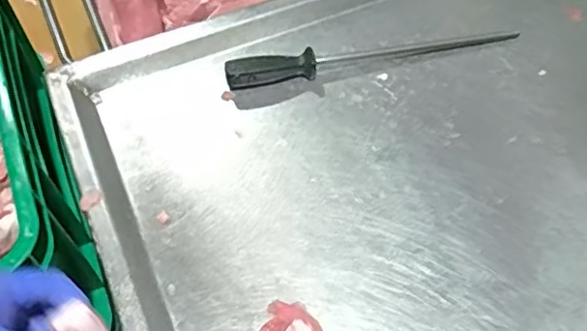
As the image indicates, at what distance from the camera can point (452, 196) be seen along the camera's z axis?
2.356 feet

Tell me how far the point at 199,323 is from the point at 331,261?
159 mm

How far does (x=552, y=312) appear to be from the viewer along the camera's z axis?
0.65 metres

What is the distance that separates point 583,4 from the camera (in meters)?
0.85

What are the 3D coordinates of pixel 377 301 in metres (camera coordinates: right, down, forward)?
(0.092, 0.148, 0.650)

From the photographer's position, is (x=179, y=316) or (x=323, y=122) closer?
(x=179, y=316)

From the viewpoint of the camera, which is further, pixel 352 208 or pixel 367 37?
pixel 367 37

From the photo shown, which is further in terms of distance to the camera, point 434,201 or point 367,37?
point 367,37

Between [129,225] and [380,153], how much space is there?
12.39 inches

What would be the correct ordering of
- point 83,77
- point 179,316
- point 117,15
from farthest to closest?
point 117,15 > point 83,77 > point 179,316

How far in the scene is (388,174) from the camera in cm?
73.3

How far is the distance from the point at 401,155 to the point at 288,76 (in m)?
0.18

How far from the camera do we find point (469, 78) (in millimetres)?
793

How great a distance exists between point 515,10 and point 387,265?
0.43 m

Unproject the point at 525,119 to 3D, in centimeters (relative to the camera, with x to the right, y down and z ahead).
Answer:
(29.7, -5.9, 76.7)

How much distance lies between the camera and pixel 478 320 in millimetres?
645

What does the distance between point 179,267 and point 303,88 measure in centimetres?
28.6

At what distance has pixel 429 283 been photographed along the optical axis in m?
0.66

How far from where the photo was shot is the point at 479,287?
66.2cm

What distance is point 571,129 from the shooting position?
2.505 feet

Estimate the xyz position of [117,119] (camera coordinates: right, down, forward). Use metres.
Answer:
(-0.223, -0.058, 0.758)

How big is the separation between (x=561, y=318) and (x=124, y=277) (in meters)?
0.47

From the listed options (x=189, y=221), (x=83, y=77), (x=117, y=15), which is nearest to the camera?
(x=189, y=221)
